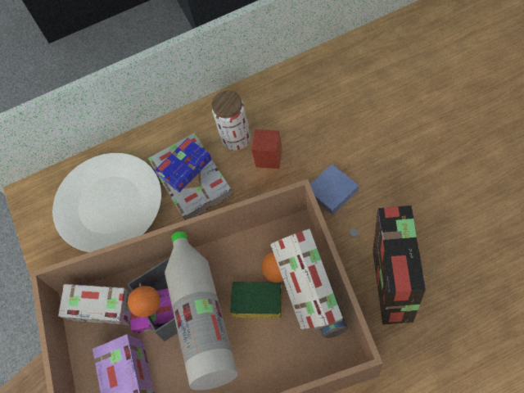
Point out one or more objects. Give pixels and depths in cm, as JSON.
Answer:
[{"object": "box", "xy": [306, 280], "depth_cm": 117.0}]

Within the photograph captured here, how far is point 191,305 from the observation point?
1.15 metres

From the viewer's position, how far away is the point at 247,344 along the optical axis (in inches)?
50.36

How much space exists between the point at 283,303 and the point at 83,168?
1.923ft

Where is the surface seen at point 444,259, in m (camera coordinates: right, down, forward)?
(0.384, 0.132, 1.316)

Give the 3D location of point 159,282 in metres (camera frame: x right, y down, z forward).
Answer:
(-0.223, 0.187, 1.358)

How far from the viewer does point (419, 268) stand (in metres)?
1.09

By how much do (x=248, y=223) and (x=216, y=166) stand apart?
0.612 feet

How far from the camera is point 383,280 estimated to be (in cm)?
116.6

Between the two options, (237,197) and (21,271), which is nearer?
(237,197)

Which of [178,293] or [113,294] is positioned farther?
[113,294]

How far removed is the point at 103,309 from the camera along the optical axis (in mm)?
1247

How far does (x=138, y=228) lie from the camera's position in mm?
1412

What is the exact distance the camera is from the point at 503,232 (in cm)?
132.8

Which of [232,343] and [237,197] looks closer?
[232,343]

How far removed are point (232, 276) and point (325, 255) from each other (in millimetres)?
206

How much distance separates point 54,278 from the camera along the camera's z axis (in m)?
1.31

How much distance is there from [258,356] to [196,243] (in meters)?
0.28
